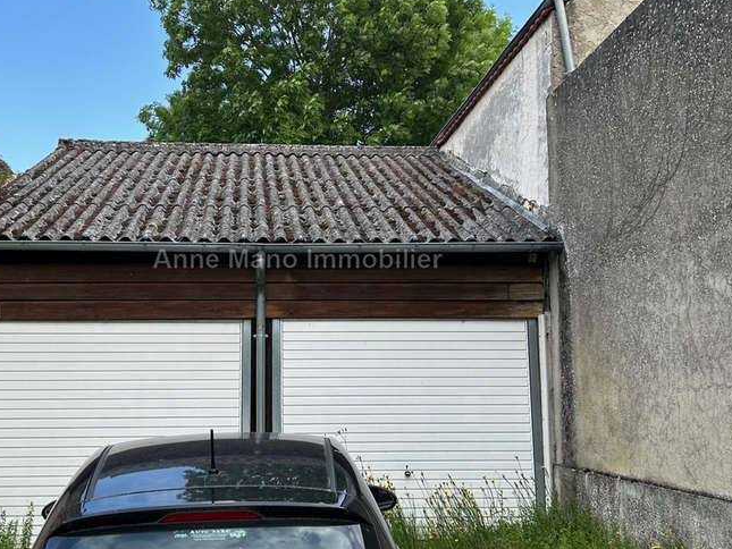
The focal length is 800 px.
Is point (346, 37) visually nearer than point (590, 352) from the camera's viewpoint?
No

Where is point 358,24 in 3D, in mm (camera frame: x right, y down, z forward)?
(-225, -6543, 20858)

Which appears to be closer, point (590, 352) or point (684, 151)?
point (684, 151)

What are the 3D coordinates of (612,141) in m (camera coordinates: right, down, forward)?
(2.25, -1.23, 7.56)

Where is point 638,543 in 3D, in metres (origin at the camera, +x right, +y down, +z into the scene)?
(2.27, 2.26, 6.98)

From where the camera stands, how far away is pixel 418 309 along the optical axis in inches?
349

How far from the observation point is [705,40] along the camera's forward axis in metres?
6.19

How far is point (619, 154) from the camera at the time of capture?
7.42 m

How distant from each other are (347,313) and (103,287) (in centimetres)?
264

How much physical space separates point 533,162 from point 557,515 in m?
4.01

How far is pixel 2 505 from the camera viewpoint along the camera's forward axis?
26.3 feet

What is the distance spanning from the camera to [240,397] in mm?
8505

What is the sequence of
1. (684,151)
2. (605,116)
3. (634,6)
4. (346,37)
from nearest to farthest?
(684,151) → (605,116) → (634,6) → (346,37)

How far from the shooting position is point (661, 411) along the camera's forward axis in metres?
6.81

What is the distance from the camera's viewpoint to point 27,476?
809cm

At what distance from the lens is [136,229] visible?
330 inches

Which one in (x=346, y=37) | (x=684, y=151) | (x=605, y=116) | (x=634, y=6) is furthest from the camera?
(x=346, y=37)

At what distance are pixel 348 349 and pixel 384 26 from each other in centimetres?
1379

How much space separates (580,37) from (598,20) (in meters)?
0.31

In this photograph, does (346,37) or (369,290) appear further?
(346,37)

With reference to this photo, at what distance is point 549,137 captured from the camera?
915 cm

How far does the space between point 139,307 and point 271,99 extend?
1274 cm

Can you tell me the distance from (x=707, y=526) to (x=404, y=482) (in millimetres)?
3277
